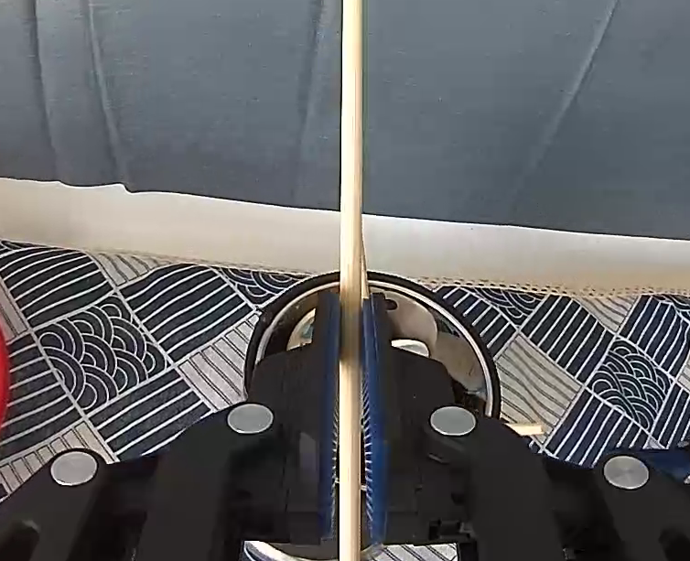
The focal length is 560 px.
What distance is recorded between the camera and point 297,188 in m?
0.461

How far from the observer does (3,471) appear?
291 mm

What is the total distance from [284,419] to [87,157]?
0.406 meters

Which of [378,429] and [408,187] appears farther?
[408,187]

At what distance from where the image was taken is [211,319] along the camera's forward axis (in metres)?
0.404

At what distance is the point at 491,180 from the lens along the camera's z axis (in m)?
0.461

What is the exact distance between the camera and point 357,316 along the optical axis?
124 mm

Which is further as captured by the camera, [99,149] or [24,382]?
[99,149]

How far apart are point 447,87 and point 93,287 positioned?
0.300m

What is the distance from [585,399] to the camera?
42.7cm

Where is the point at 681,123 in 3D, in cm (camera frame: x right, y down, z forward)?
(29.6, -12.5, 41.7)

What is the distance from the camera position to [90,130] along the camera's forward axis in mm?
399

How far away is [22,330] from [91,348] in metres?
0.052

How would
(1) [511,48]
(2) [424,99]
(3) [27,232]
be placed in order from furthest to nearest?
(3) [27,232] → (2) [424,99] → (1) [511,48]

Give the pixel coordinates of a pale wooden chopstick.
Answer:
(351, 143)

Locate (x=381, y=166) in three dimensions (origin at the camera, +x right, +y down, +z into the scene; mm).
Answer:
(29, -91, 444)

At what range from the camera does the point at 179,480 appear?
0.072 metres

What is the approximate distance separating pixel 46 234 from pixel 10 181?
6.1cm

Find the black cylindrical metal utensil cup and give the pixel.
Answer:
(460, 339)
